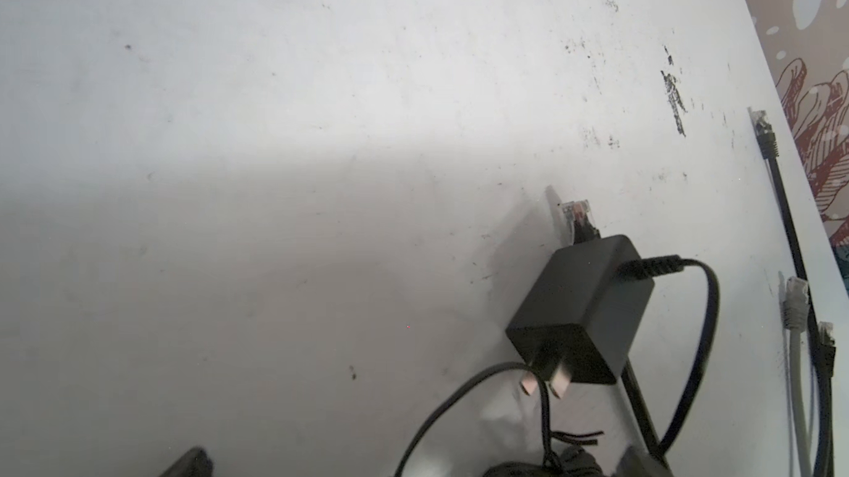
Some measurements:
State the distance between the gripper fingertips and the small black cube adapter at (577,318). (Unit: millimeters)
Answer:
roughly 72 millimeters
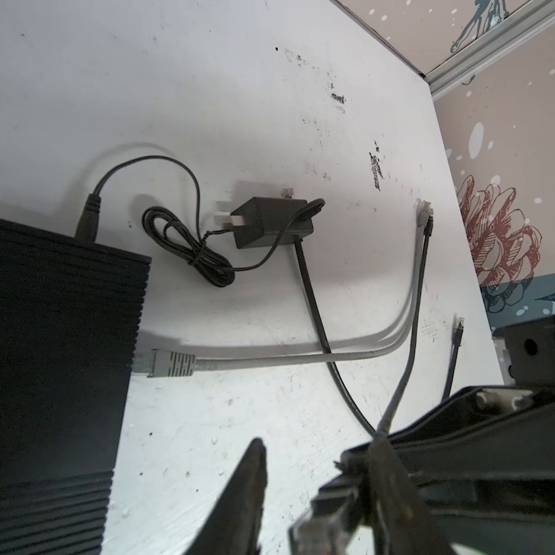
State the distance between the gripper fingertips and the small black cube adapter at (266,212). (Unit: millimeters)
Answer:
roughly 147 millimeters
